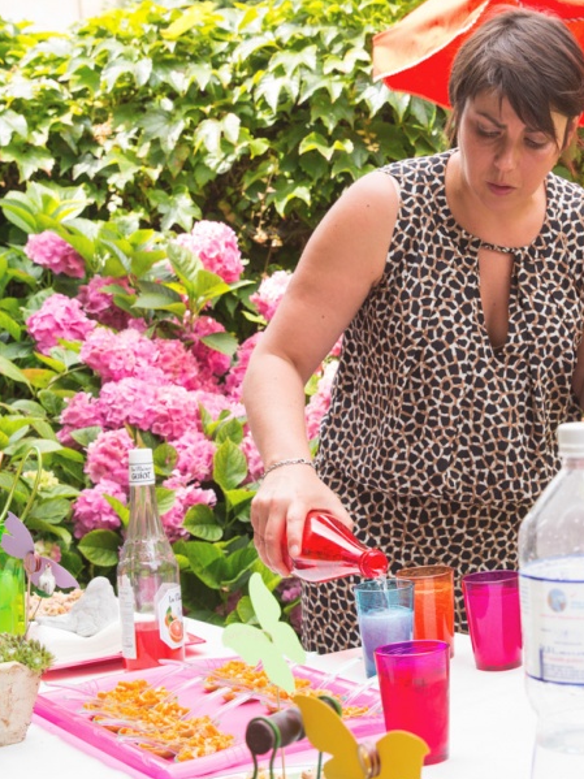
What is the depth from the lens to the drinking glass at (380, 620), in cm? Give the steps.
Opposite edges: (363, 579), (374, 674)
Physical size across the line of sight ≈ 11.4 cm
Size in the image = √((374 - 363)² + (674 - 579)²) = 96 px
Focal length ≈ 1180 px
Depth = focal length · physical size / size in the image = 1180 · 11.4 / 96 = 140.1 cm
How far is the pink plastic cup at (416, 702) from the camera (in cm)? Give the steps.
Opposite edges: (425, 640), (425, 763)
Physical size across the line of sight ≈ 12.6 cm
Size in the image = 763 - 640 = 123 px
Depth = focal length · physical size / size in the image = 1180 · 12.6 / 123 = 120.9 cm
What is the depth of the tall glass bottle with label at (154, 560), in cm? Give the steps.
Opposite edges: (136, 448), (154, 666)
Physical size across the line of sight ≈ 30.8 cm
Size in the image = √((154 - 136)² + (666 - 448)²) = 219 px
Depth = focal length · physical size / size in the image = 1180 · 30.8 / 219 = 166.0 cm
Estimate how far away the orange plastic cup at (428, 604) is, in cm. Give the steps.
Opposite edges: (452, 568), (453, 655)
Physical size across the line of sight ≈ 10.8 cm
Size in the image = √((453 - 452)² + (655 - 568)²) = 87 px
Depth = focal length · physical size / size in the image = 1180 · 10.8 / 87 = 146.5 cm
